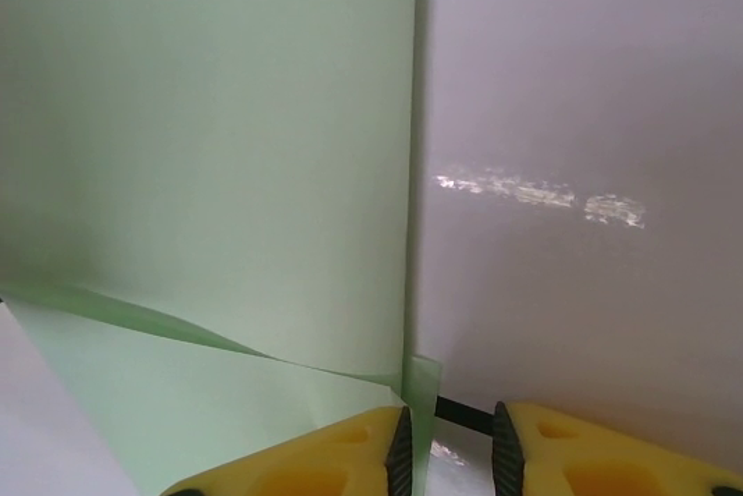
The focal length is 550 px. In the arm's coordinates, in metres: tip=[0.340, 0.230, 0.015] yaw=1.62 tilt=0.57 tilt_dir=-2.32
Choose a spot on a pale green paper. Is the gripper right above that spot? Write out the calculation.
Pale green paper: pixel (206, 50)
Spot straight below the gripper: (465, 422)
Offset right in the image ≈ -0.051 m
Offset up in the image ≈ 0.070 m
Image right, in the arm's axes = (cos(yaw), sin(yaw)) = (cos(1.62), sin(1.62)) = (-0.049, 0.999)
Image up, in the arm's axes = (-sin(yaw), cos(yaw)) = (-0.999, -0.049)
Move = offset right × image right + offset up × image up = -0.051 × (-0.049, 0.999) + 0.070 × (-0.999, -0.049) = (-0.067, -0.054) m
Goal = tip + move = (0.340, 0.230) + (-0.067, -0.054) = (0.273, 0.176) m
Length of the move = √((-0.067)² + (-0.054)²) = 0.086 m
Lined up (within 0.02 m)? 0.086 ≥ 0.02, so no
